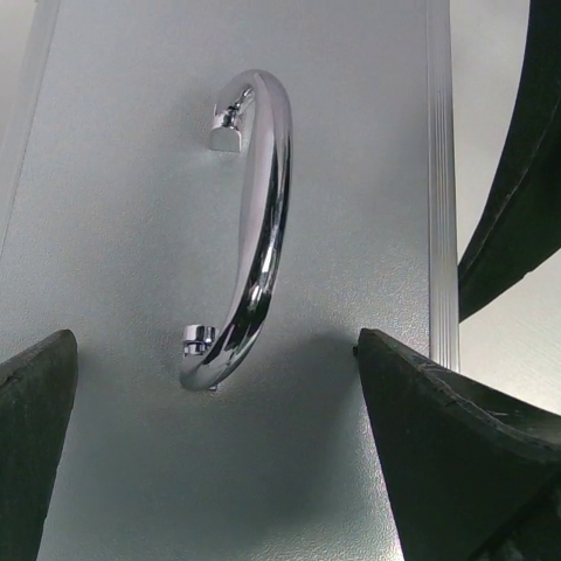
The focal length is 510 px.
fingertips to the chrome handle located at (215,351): 2.7 centimetres
